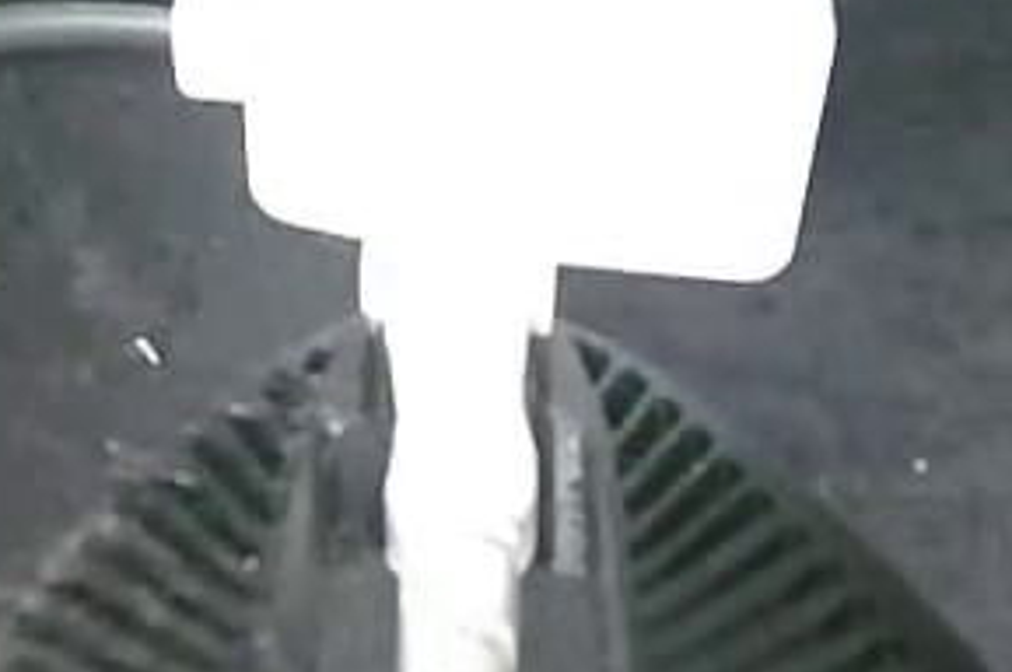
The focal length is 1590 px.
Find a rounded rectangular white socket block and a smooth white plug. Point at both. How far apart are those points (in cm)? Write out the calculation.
Rounded rectangular white socket block: pixel (537, 75), depth: about 12.5 cm
Smooth white plug: pixel (456, 565), depth: about 11.8 cm
Offset in the image plane: about 3.7 cm
Depth offset = 12.5 - 11.8 = 0.7 cm
Distance = sqrt(offset in the image plane^2 + depth offset^2) = sqrt(3.7^2 + 0.7^2) = 3.8 cm
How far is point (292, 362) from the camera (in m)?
0.124
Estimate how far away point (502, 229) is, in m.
0.131
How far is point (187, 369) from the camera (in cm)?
17.4
